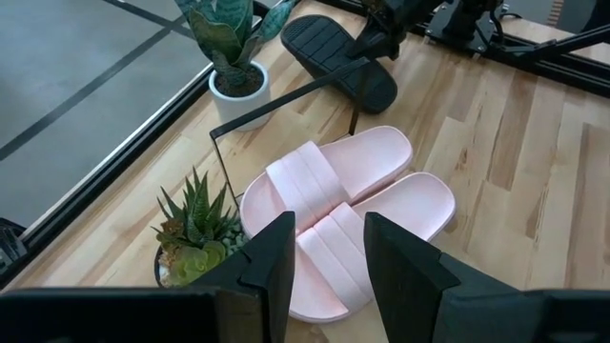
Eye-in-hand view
**Question:** Compute the lateral displacement of the white pot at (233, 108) from the center of the fingertips. Use mm.
**Answer:** 125 mm to the left.

**Question:** How deep is the white pot relative to the fingertips, in the gripper's pointing direction? Use mm.
**Answer:** 390 mm.

